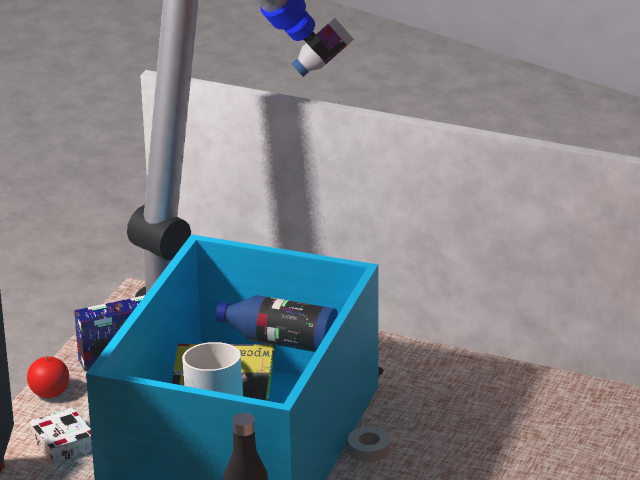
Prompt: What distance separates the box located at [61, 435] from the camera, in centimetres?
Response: approximately 338 cm

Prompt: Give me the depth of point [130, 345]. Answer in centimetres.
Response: approximately 329 cm

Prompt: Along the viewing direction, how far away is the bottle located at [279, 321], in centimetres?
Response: approximately 332 cm

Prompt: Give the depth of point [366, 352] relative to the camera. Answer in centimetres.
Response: approximately 343 cm

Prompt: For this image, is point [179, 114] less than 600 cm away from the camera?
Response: yes

